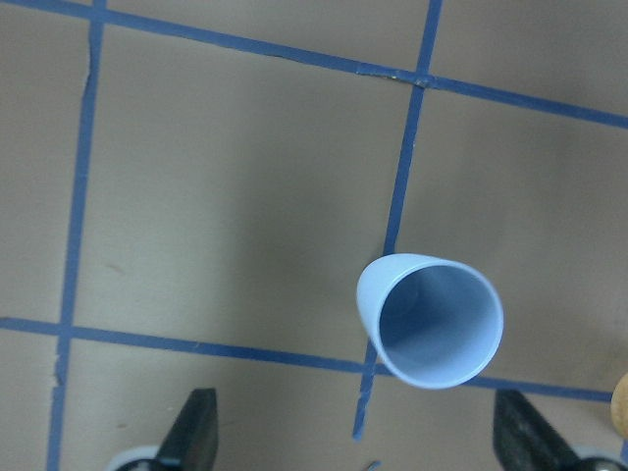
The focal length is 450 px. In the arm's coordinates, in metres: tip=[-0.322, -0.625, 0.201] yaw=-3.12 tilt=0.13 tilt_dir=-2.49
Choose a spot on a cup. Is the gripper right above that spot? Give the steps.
Cup: pixel (430, 311)
Spot straight below the gripper: (308, 300)
Error right in the picture: about 0.091 m
Error up in the picture: about -0.008 m
Picture right, in the arm's axes = (cos(yaw), sin(yaw)) = (cos(-3.12), sin(-3.12)) = (-1.000, -0.022)
Picture up, in the arm's axes = (-sin(yaw), cos(yaw)) = (0.022, -1.000)
Move = error right * picture right + error up * picture up = 0.091 * (-1.000, -0.022) + (-0.008) * (0.022, -1.000) = (-0.091, 0.006) m
Goal = tip + move = (-0.322, -0.625) + (-0.091, 0.006) = (-0.413, -0.619) m
Distance to move = sqrt((-0.091)^2 + 0.006^2) = 0.091 m
Lined up (within 0.02 m)? 0.091 >= 0.02, so no
